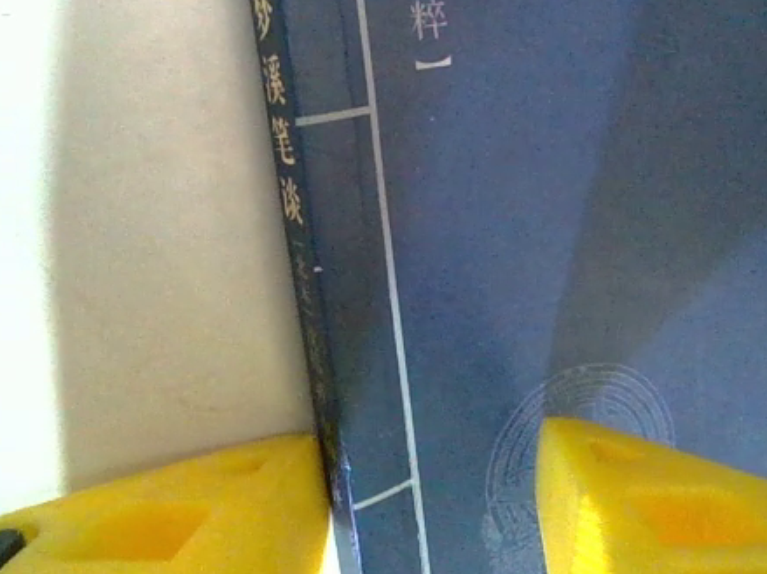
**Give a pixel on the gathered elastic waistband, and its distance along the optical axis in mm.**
not visible

**Give a pixel on the book, and its distance along the optical axis in mm.**
(635, 218), 93 millimetres

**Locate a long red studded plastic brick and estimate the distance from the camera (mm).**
not in the image

